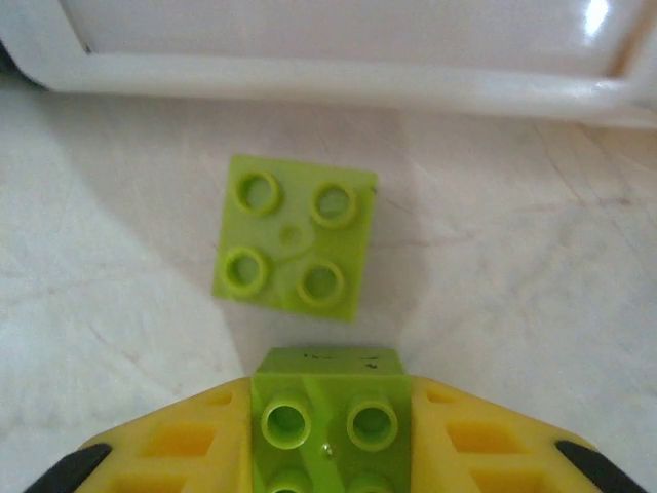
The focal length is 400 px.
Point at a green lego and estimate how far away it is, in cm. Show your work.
Pixel: (298, 218)
Endpoints: (284, 309), (305, 163)
Apparent size = √((305 − 284)² + (309 − 163)²) = 148 px
Physical size ≈ 3.0 cm
Depth = focal length × physical size / apparent size = 400 × 3.0 / 148 = 8.1 cm
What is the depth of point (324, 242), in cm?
8.2
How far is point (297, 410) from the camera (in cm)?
7.8
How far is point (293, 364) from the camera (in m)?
0.09
